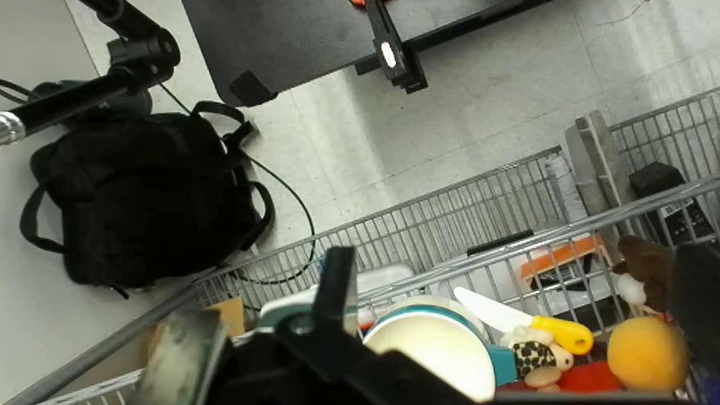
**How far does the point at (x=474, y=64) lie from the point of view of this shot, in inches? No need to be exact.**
47 inches

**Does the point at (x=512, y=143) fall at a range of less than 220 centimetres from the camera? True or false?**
true

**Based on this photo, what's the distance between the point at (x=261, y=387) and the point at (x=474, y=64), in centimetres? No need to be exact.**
115 centimetres

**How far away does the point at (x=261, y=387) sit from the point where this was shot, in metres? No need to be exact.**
0.11 metres

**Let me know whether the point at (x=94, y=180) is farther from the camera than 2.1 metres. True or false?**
false

